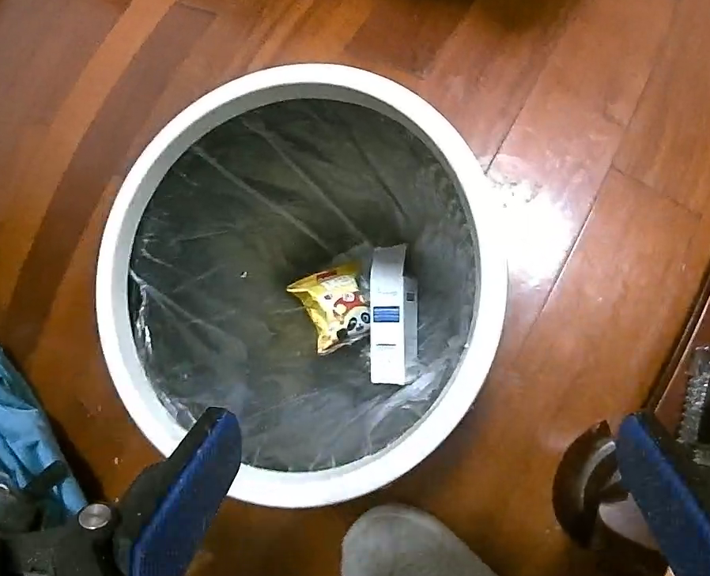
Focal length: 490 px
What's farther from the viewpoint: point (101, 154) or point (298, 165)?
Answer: Point (101, 154)
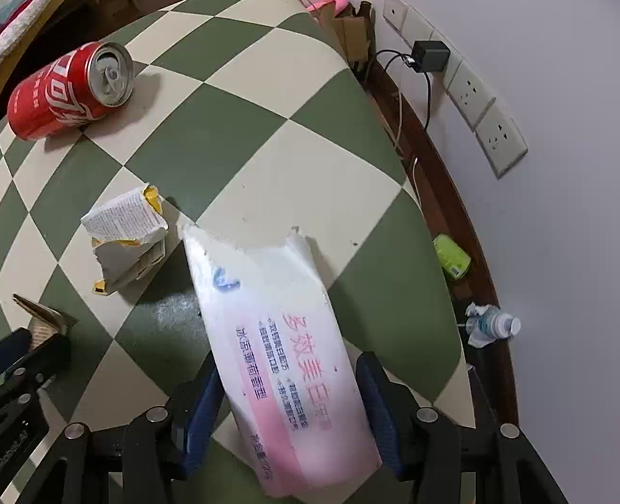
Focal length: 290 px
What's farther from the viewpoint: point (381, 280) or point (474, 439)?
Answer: Point (381, 280)
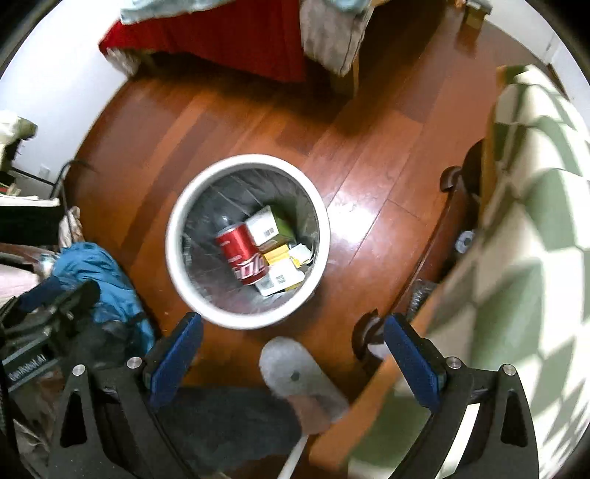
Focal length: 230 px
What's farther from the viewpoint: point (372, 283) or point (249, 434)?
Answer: Point (372, 283)
